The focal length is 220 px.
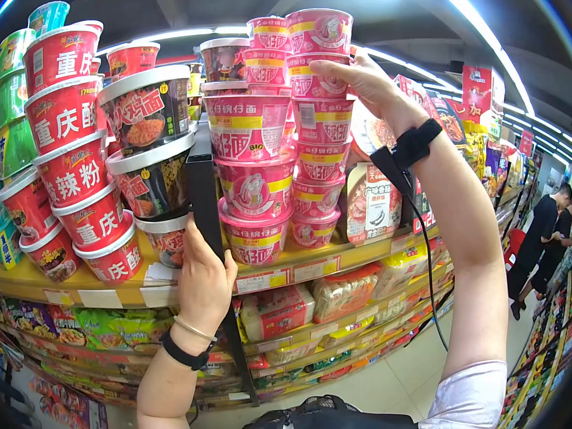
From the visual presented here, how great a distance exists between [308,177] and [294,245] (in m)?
0.126

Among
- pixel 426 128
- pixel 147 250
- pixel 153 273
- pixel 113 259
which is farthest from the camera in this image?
pixel 147 250

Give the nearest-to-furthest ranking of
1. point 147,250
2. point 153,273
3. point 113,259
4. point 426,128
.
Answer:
point 426,128, point 113,259, point 153,273, point 147,250

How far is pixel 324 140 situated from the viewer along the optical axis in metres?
0.291

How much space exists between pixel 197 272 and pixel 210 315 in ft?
0.191

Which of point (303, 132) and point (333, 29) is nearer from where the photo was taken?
point (333, 29)

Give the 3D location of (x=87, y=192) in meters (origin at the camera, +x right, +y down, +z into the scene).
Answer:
(-0.258, -0.026, 0.199)

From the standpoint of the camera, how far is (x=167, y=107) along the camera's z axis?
8.60 inches

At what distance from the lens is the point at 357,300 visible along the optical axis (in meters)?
0.540

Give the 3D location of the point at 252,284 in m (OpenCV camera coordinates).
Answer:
(-0.054, 0.117, 0.349)

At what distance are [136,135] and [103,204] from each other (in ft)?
0.363

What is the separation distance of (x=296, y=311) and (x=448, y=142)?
459mm

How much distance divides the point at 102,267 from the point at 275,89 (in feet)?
1.341

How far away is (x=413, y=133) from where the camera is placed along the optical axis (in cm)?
20.4

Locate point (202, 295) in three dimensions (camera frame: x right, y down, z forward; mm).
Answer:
(-103, 102, 247)

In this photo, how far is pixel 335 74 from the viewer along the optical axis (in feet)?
0.726

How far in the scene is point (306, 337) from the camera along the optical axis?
0.532 metres

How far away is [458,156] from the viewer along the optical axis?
7.17 inches

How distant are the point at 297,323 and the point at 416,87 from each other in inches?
25.13

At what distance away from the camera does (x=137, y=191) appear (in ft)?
0.770

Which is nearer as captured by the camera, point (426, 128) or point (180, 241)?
point (426, 128)

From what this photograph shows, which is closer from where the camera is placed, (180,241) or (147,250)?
(180,241)

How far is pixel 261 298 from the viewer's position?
1.641ft
